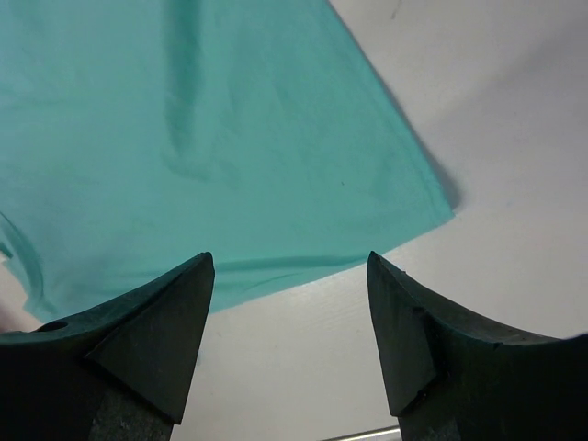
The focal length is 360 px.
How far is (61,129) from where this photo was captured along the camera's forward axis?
1.251 feet

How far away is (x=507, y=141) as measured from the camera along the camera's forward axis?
24.8cm

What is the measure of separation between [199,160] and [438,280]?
0.783 ft

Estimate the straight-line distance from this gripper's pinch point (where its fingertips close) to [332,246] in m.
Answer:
0.179

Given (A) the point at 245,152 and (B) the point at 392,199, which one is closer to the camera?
(B) the point at 392,199

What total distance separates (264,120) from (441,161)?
0.477 feet

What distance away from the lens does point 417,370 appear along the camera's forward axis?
0.083 metres

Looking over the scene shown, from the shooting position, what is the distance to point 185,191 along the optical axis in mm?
357

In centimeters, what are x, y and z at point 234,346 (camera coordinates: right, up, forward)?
(-7.8, -15.0, 42.2)

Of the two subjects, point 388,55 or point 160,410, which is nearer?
point 160,410

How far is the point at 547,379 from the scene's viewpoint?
0.145 feet

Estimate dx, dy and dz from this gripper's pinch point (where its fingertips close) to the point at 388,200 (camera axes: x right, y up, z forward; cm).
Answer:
(7.5, 3.3, 14.3)

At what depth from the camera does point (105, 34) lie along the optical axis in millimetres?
321

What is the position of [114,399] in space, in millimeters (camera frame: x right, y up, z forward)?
(-38, -37, 73)

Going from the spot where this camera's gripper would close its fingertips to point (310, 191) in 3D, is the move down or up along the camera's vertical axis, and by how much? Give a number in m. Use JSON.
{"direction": "up", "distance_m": 0.042}

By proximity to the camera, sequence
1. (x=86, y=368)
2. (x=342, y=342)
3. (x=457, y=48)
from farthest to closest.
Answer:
(x=342, y=342)
(x=457, y=48)
(x=86, y=368)

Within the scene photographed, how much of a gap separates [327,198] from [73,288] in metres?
0.391

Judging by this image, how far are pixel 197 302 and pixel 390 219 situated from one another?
20.5 cm

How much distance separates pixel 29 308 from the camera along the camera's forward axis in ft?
1.776

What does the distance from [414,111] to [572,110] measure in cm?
9.8

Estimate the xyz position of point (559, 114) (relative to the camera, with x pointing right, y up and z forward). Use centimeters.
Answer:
(16.8, 6.8, 23.3)

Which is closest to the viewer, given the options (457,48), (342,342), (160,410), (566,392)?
(566,392)

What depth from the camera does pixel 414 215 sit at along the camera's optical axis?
0.949 ft

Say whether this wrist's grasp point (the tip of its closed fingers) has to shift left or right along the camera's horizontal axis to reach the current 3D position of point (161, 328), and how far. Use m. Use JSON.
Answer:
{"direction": "left", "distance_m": 0.032}

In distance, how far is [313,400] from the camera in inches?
16.20

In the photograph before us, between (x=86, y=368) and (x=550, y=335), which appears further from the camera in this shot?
(x=550, y=335)

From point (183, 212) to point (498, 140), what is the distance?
287 millimetres
